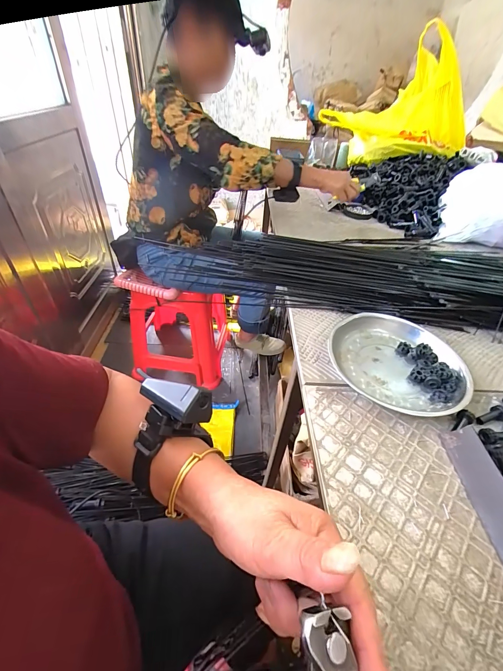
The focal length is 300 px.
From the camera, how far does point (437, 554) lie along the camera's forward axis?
0.864ft

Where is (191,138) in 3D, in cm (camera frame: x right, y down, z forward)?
(-15.9, -52.4, 78.8)

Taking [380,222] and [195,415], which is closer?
[195,415]

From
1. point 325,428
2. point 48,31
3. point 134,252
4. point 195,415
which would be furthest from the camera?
point 48,31

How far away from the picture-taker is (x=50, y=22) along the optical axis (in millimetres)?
1194

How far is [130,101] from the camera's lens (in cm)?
167.1

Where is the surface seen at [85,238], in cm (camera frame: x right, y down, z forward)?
(-93.2, -54.6, 166.7)

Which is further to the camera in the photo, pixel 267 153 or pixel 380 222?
pixel 380 222

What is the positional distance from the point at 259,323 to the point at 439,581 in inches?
38.67

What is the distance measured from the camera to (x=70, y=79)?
52.67 inches

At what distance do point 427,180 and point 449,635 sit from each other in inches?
43.15

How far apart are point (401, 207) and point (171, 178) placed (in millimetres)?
714

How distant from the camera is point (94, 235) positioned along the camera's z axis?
5.570ft

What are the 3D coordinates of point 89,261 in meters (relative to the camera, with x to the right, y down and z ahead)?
(-0.948, -0.430, 1.730)

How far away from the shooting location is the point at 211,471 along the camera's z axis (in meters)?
0.228

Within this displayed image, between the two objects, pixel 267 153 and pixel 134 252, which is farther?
pixel 134 252

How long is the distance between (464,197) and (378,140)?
0.427m

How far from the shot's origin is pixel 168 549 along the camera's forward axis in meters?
0.370

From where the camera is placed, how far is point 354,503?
0.289 meters

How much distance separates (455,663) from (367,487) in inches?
4.86

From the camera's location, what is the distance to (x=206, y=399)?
10.10 inches

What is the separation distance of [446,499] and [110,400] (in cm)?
35.3

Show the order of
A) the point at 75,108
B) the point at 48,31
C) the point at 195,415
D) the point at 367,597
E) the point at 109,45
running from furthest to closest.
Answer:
the point at 109,45 → the point at 75,108 → the point at 48,31 → the point at 195,415 → the point at 367,597
